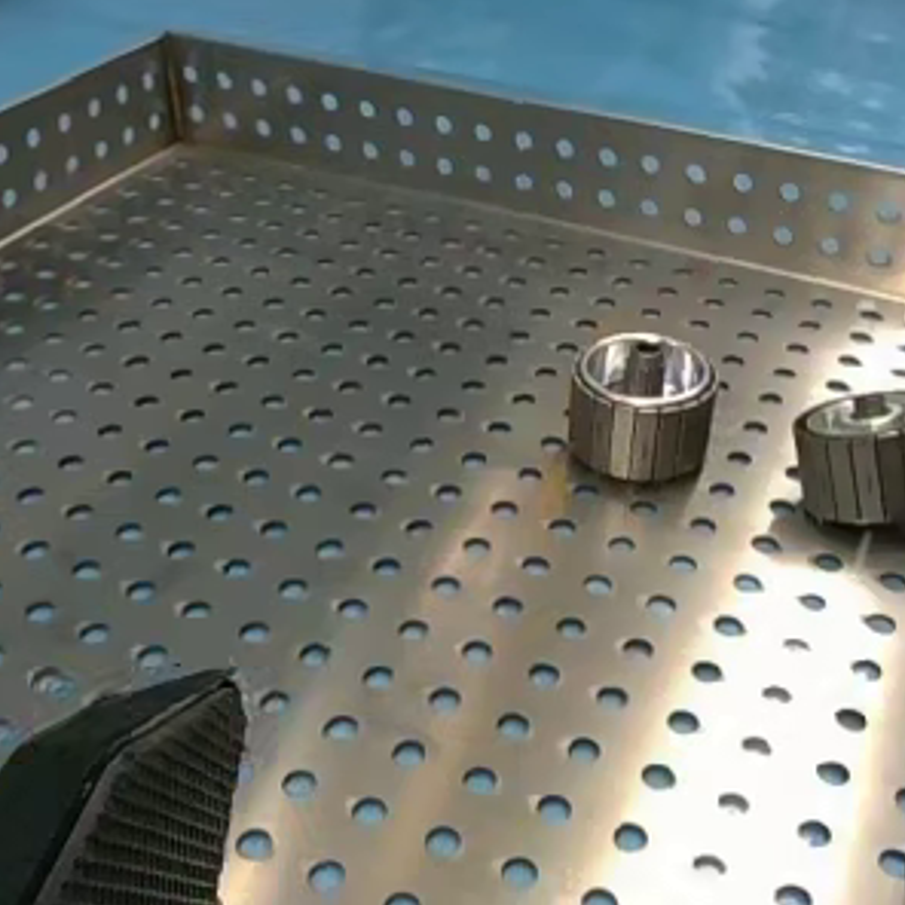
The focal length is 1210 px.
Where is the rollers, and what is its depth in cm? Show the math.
Position in the image: (643, 405)
Opposite edges: (628, 480), (654, 336)
Apparent size = √((654 - 628)² + (480 - 336)²) = 146 px
Actual size ≈ 3.6 cm
Depth = focal length × actual size / apparent size = 1210 × 3.6 / 146 = 29.8 cm
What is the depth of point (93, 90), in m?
0.403
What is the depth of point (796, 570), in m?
0.269
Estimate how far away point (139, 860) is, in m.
0.081
